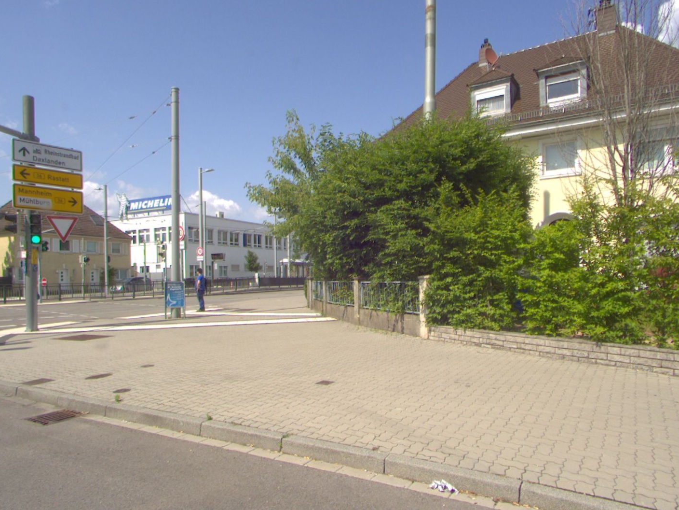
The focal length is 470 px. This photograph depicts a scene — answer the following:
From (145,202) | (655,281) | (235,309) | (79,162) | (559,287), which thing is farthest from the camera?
(145,202)

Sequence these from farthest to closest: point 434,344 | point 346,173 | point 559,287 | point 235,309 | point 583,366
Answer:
point 235,309 → point 346,173 → point 434,344 → point 559,287 → point 583,366

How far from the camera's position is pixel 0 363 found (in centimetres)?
802

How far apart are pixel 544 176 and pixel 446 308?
10.2 meters

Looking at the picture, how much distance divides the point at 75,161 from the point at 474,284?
12.0 metres

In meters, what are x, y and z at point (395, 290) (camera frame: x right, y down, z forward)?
(1.30, 0.79, 10.95)

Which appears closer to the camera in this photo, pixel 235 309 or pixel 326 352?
pixel 326 352

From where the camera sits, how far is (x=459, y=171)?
31.1 ft

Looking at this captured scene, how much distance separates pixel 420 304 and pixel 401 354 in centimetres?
201

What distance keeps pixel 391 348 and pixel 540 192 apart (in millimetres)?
11118

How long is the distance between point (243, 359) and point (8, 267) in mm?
48306

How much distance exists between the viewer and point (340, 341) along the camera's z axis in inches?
378

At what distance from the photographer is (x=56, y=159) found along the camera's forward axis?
1364cm

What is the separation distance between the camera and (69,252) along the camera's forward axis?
49631mm

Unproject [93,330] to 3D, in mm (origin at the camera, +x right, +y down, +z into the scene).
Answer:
(-6875, 2014, 13169)

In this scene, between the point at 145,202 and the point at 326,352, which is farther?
the point at 145,202

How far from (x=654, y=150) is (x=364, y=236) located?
6.81 meters

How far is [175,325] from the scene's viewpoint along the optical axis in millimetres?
13786

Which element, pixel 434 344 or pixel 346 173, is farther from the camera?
pixel 346 173

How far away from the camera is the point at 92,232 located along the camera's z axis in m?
52.1

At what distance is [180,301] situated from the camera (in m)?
16.6

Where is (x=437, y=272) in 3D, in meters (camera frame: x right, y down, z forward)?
(2.29, 0.39, 11.01)

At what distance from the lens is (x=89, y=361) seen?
813 cm
